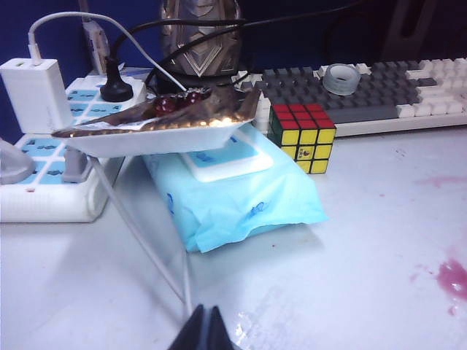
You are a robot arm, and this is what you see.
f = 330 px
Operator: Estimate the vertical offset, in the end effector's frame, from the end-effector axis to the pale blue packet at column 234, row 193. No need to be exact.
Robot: down: 5 cm
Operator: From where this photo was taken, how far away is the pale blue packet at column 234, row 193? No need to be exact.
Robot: 25 cm
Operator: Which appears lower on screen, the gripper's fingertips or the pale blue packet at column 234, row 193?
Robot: the gripper's fingertips
